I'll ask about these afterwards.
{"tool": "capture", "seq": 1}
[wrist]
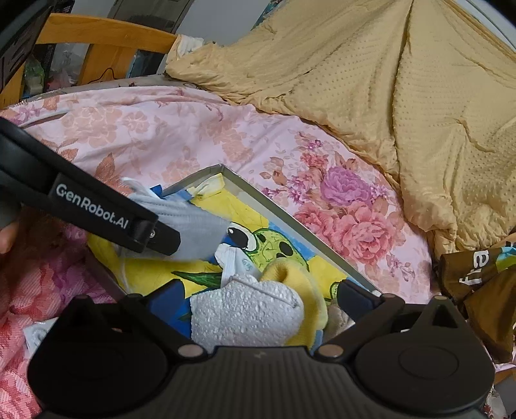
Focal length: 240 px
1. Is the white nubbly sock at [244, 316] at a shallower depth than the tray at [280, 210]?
yes
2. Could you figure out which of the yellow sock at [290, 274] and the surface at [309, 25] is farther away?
the surface at [309, 25]
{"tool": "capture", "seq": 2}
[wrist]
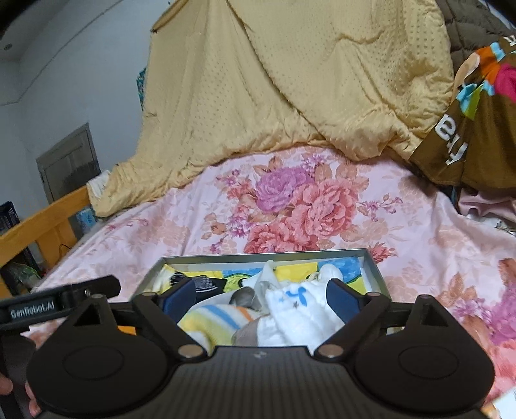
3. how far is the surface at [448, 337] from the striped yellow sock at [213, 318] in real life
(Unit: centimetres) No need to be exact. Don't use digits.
nineteen centimetres
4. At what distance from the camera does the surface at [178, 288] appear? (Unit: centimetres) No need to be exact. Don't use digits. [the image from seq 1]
twelve centimetres
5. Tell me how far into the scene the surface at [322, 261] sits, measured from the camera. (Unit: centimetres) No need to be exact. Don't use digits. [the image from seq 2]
thirty-seven centimetres
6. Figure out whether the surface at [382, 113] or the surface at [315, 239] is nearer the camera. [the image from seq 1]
the surface at [315, 239]
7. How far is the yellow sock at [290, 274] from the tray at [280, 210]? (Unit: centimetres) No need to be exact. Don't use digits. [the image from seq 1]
twenty centimetres
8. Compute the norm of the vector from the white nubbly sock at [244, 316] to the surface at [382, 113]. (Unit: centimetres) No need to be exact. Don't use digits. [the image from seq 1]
seventy-one centimetres
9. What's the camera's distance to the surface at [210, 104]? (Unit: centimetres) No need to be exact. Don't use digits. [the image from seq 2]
sixty-eight centimetres
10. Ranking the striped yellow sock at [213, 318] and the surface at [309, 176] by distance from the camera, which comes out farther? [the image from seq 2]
the surface at [309, 176]
